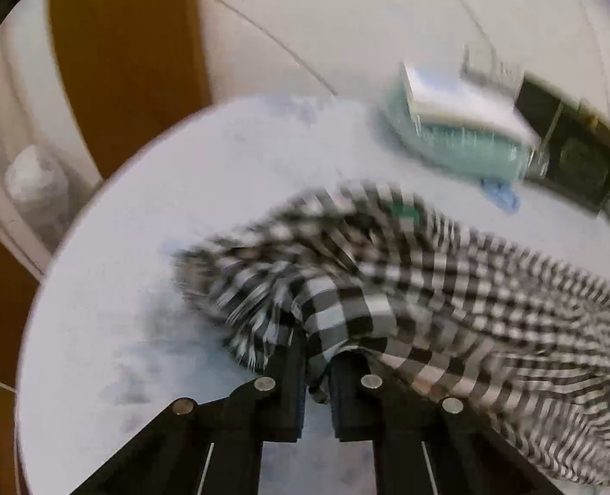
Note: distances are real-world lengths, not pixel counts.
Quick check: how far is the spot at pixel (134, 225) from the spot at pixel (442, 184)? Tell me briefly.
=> Best guess: 39.2 centimeters.
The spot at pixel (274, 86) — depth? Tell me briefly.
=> 57.8 centimeters or so.
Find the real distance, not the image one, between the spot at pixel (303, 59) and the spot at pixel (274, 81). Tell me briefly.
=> Looks like 9.5 centimeters.
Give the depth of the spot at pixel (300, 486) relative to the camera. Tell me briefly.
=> Roughly 13.0 centimeters.
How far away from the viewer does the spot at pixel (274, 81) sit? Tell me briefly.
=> Maybe 56.8 centimeters.
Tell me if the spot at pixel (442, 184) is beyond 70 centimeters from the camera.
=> no
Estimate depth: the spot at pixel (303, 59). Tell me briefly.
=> 51.6 centimeters or so.
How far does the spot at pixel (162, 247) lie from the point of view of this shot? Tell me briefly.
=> 25.4 centimeters or so.
